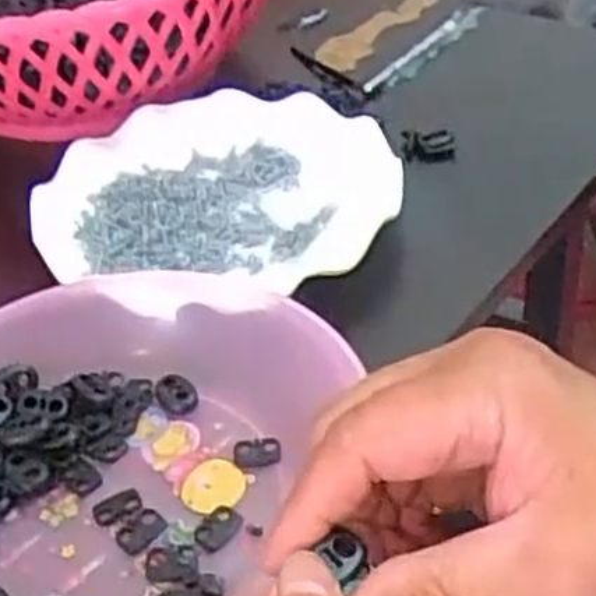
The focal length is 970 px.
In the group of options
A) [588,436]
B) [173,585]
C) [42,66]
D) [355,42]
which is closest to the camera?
[588,436]

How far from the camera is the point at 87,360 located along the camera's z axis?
16.10 inches

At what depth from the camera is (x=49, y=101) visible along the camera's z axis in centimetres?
52.8

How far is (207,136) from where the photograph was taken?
0.540 meters

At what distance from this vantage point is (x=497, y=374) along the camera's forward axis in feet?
0.812

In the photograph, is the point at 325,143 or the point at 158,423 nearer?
the point at 158,423

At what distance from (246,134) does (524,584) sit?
0.347 meters

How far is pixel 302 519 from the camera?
252 mm

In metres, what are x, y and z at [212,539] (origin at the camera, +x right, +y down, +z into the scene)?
(-0.031, 0.087, 0.352)

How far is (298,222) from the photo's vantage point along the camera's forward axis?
1.598 ft

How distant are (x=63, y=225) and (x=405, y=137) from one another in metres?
0.197

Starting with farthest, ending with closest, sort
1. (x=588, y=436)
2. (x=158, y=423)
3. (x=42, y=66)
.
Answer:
(x=42, y=66) > (x=158, y=423) > (x=588, y=436)

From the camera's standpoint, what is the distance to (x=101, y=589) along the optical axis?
0.342 metres

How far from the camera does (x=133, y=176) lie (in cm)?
51.9

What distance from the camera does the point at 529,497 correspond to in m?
0.247

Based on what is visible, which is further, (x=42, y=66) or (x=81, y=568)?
(x=42, y=66)

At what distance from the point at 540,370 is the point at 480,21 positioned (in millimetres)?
462

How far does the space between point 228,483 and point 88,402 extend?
69 millimetres

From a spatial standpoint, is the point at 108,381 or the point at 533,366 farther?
the point at 108,381

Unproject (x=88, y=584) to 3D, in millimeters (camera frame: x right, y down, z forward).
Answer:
(-74, 100, 343)

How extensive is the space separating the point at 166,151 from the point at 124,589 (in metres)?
0.267

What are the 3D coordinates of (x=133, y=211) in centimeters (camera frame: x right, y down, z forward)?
(-8.5, -4.5, 49.4)

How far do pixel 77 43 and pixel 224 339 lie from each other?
0.191m
